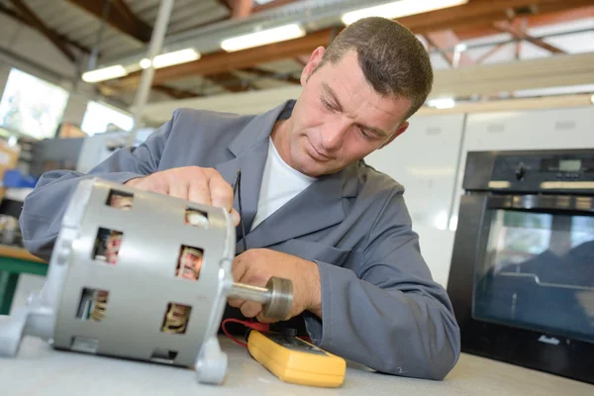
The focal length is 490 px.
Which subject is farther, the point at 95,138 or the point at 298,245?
the point at 95,138

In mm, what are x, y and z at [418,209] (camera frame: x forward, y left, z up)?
(2211, -549, -52)

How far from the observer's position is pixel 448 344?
908 millimetres

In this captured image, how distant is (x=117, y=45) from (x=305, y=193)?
695 cm

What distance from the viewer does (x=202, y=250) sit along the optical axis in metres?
0.52

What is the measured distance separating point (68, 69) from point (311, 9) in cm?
591

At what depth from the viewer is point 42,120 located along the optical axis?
4.91 meters

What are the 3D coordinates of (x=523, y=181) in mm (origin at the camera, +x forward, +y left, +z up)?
(1526, -708, 51)

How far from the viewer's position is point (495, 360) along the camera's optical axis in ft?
4.69

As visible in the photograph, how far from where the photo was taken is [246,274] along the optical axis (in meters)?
0.73

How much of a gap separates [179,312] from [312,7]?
3087mm

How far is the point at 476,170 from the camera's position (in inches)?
64.7

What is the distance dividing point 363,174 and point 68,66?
307 inches

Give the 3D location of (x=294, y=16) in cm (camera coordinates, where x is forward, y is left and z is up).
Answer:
(337, 2, 125)

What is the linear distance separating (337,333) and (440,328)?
0.24 m

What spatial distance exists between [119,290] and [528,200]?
4.45 feet

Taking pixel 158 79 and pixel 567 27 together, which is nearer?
pixel 567 27

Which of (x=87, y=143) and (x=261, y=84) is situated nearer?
(x=87, y=143)

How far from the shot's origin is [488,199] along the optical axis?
1.58 m

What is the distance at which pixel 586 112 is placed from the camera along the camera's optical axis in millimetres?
1778

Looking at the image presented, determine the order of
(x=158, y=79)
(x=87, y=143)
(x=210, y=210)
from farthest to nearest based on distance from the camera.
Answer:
1. (x=158, y=79)
2. (x=87, y=143)
3. (x=210, y=210)

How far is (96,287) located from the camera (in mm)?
478

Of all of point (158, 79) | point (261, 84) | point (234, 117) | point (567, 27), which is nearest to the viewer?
point (234, 117)
